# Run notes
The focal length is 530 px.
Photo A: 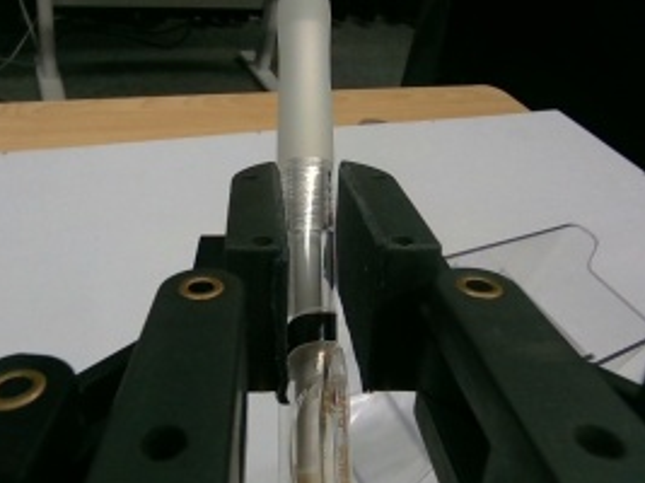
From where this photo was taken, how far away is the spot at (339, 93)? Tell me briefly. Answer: The depth is 589 millimeters.
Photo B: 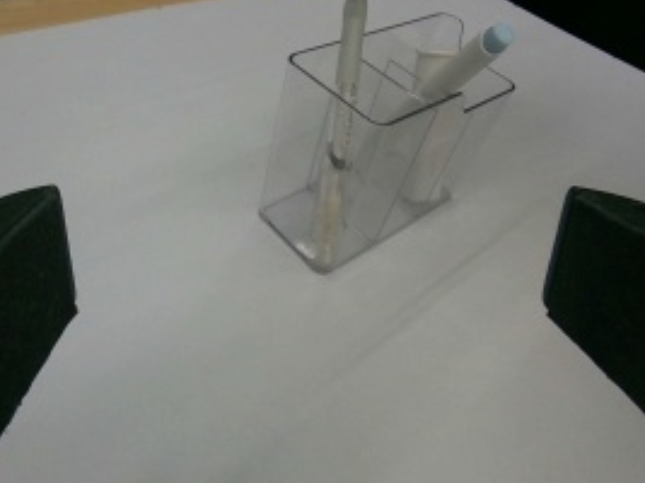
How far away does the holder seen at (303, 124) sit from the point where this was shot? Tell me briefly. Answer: It's about 249 millimeters away.
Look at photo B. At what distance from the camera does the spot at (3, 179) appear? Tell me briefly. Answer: Somewhere near 284 millimeters.
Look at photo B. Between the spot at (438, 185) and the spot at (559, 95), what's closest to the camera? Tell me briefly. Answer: The spot at (438, 185) sits closer.
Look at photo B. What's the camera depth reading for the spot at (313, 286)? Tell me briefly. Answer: Approximately 286 millimeters.
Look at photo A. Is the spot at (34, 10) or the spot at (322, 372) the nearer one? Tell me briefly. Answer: The spot at (322, 372), by the look of it.
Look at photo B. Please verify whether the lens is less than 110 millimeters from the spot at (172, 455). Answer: no
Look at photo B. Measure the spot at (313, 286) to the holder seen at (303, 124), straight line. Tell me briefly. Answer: The distance is about 88 millimeters.
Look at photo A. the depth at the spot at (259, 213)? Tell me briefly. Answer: 95 millimeters from the camera.
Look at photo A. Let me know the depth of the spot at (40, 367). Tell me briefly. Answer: It's about 61 millimeters away.
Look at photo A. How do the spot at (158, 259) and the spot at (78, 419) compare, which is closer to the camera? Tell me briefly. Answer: It looks like the spot at (78, 419) is nearer.
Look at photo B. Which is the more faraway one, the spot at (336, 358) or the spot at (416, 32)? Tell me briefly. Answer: Looks like the spot at (416, 32).
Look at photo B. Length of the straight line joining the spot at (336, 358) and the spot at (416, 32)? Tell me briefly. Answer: About 188 millimeters.
